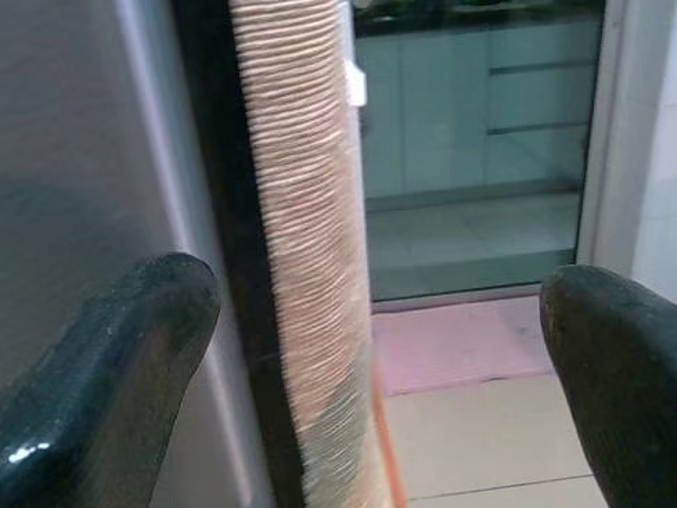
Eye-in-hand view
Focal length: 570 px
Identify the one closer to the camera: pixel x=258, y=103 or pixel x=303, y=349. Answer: Pixel x=258, y=103.
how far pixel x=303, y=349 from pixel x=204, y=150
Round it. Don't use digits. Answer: Six centimetres.
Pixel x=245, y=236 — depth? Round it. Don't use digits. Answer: Thirteen centimetres.
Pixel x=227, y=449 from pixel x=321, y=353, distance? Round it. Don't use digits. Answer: Four centimetres.
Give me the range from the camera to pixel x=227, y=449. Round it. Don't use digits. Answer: Fifteen centimetres.
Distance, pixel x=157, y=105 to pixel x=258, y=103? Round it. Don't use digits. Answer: Two centimetres.
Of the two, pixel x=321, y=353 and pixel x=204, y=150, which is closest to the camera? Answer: Pixel x=204, y=150.
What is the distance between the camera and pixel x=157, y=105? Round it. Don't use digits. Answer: Eleven centimetres.
